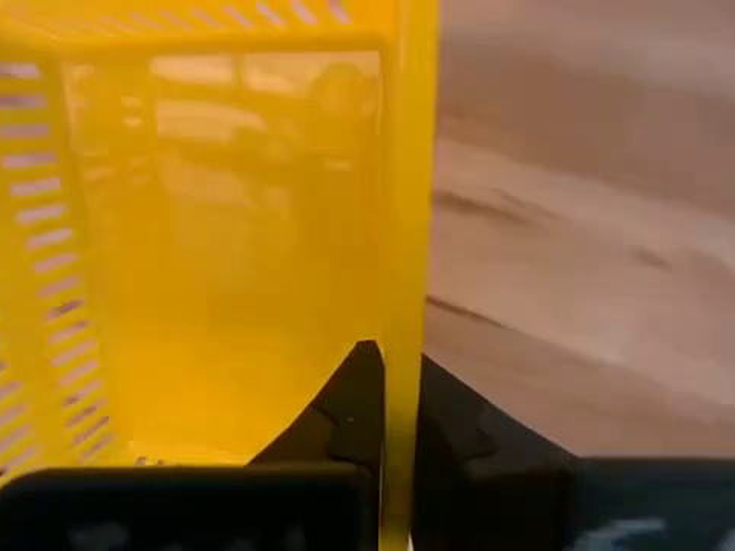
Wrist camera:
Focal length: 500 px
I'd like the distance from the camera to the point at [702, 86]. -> Approximately 14.6 centimetres
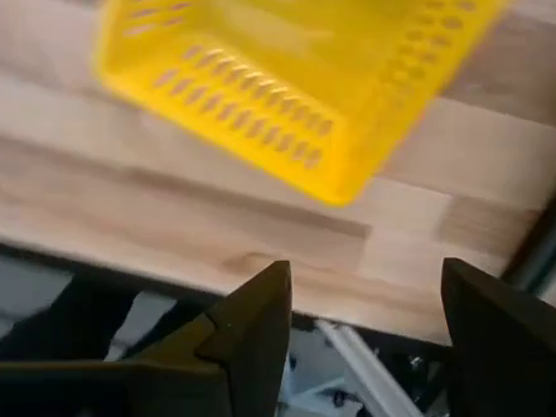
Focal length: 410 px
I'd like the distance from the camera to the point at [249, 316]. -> Approximately 7.3 centimetres
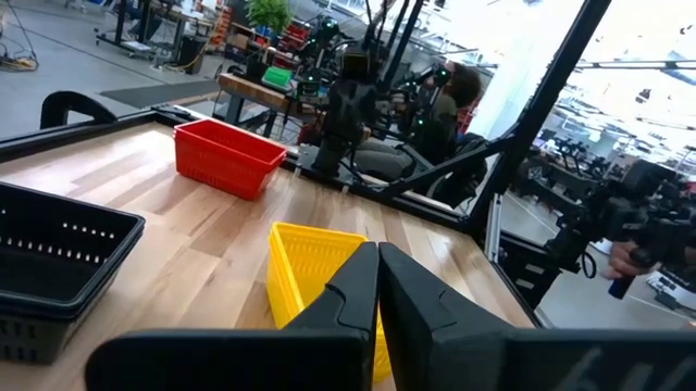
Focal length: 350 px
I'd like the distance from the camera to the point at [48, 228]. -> Approximately 29.1 centimetres
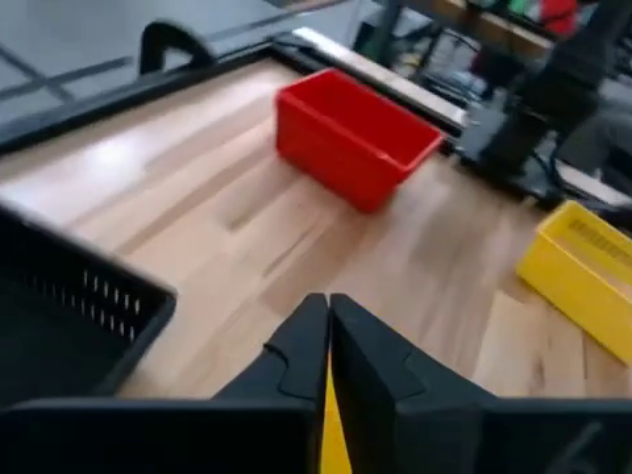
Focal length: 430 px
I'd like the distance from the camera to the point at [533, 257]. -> Approximately 43.2 centimetres
